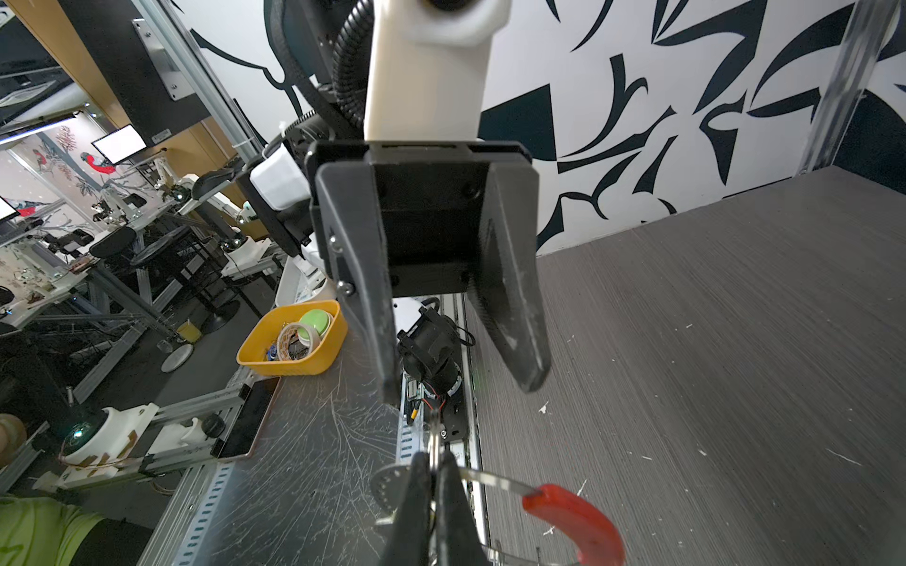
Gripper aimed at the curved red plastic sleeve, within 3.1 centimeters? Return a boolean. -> false
